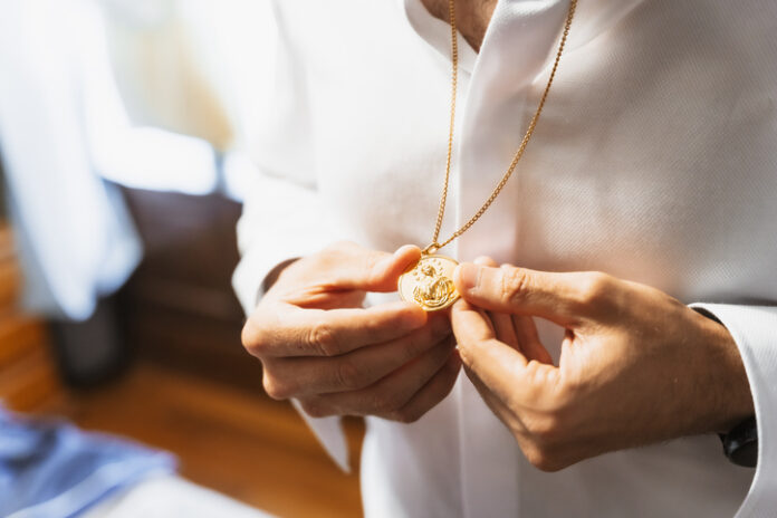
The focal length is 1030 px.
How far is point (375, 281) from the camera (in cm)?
33.0
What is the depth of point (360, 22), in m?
0.361
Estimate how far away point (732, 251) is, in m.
0.315
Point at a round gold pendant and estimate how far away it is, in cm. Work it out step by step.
Position in the image: (430, 283)
Opposite edges: (400, 296), (457, 264)
Size in the image = √((457 − 400)² + (296 − 264)²) = 65 px
True size ≈ 2.1 cm
Distance = focal length × true size ÷ size in the image = 1030 × 2.1 ÷ 65 = 33.3 cm
